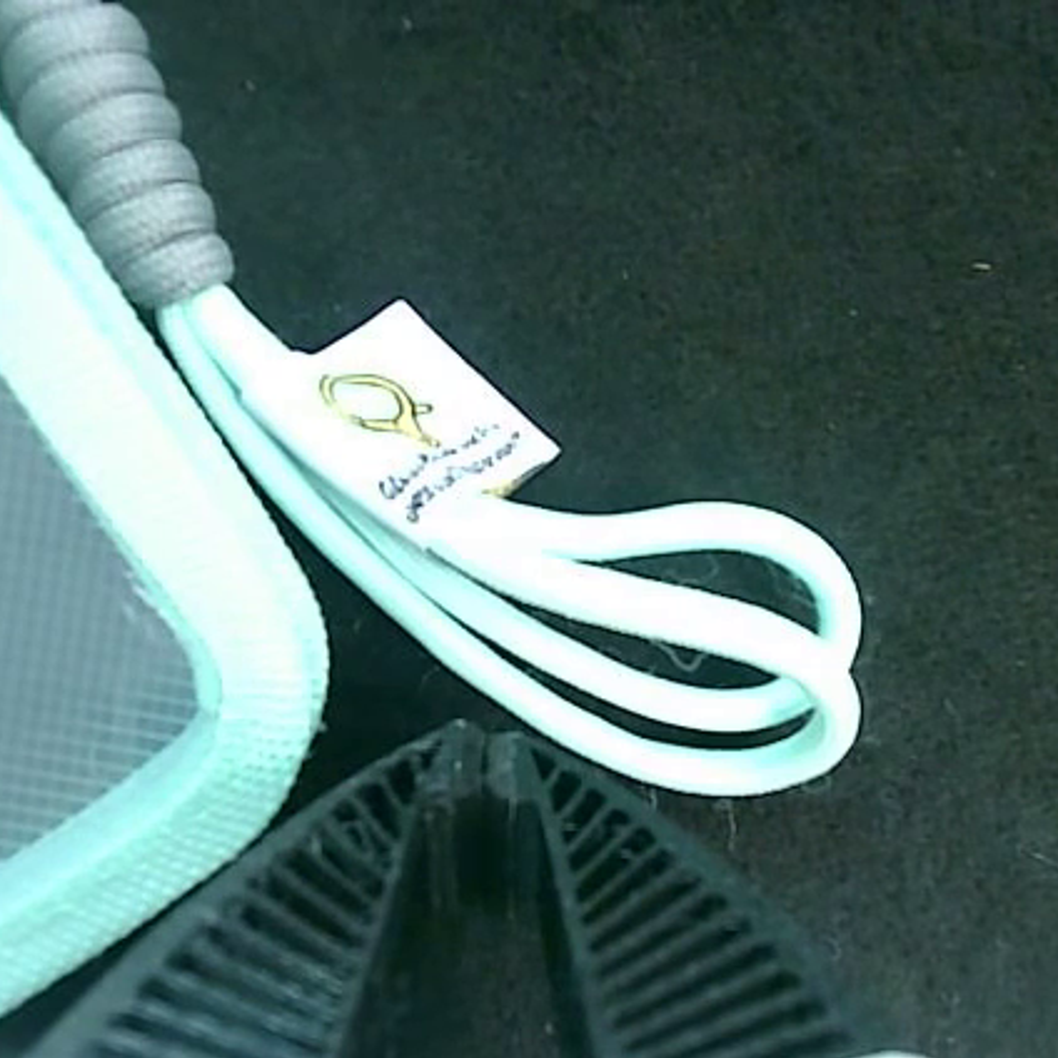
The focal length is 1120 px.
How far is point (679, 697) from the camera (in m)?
0.139
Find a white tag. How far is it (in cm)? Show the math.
Location: (388, 412)
Endpoints: (323, 352), (476, 496)
Size in the image = √((476 − 323)² + (496 − 352)²) = 210 px
Actual size ≈ 2.7 cm
Distance from the camera = focal length × actual size / size in the image = 1120 × 2.7 / 210 = 14.4 cm
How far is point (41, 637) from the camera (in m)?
0.140
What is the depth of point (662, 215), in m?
0.157
